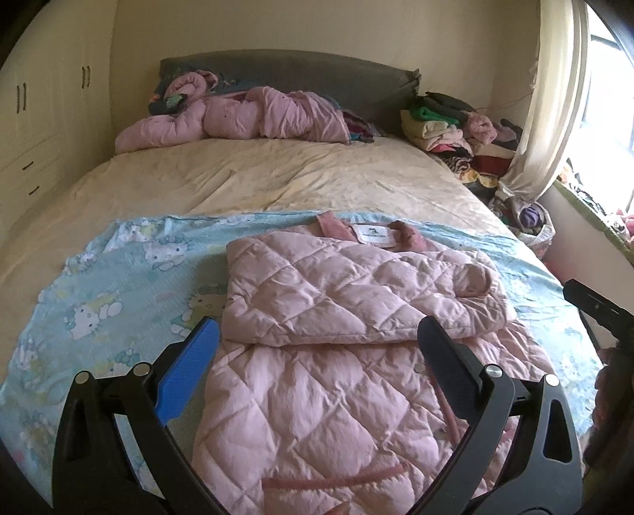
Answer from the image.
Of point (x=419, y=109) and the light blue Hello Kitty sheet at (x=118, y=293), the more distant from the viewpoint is point (x=419, y=109).
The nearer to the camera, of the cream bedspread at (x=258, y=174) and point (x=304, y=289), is point (x=304, y=289).
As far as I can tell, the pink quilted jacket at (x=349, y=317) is 27.3 cm from the camera.
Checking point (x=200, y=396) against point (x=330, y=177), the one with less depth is point (x=200, y=396).
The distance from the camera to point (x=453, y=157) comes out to 138.3 cm.
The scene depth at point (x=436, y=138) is 137.3 cm.
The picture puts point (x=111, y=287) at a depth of 32.2 cm.
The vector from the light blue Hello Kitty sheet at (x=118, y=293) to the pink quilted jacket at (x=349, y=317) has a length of 38.6 cm.
